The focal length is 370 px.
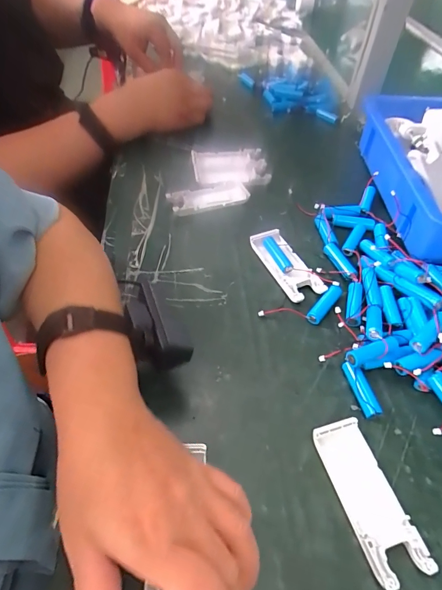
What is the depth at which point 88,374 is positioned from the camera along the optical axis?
9.44 inches

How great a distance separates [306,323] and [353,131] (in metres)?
0.381

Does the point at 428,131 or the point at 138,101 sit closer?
the point at 428,131

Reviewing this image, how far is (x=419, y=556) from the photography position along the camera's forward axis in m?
0.247

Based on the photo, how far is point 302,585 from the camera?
242 mm

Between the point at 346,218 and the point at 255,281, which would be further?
the point at 346,218

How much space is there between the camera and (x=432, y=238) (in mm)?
388

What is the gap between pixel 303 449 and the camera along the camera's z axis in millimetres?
294

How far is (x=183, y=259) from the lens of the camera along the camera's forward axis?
421 millimetres

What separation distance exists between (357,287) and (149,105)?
0.610m

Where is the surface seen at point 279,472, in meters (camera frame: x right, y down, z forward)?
(0.046, 0.137, 0.285)

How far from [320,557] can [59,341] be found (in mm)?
230

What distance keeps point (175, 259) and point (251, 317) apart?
0.115 metres

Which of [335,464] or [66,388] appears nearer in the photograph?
[66,388]

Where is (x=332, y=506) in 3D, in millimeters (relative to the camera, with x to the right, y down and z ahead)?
(82, 156, 271)

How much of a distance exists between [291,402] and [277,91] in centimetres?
58.4

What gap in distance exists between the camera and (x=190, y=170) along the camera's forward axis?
530 millimetres

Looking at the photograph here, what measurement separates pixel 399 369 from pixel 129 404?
23.0 centimetres

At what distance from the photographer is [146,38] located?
687 mm

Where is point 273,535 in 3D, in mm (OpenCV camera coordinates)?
(37, 169, 259)

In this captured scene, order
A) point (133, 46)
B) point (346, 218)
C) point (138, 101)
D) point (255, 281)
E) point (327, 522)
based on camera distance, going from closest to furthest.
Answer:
point (327, 522) → point (255, 281) → point (346, 218) → point (133, 46) → point (138, 101)

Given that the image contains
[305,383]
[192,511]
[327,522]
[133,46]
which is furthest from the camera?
[133,46]

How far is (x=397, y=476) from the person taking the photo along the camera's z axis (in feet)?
0.932
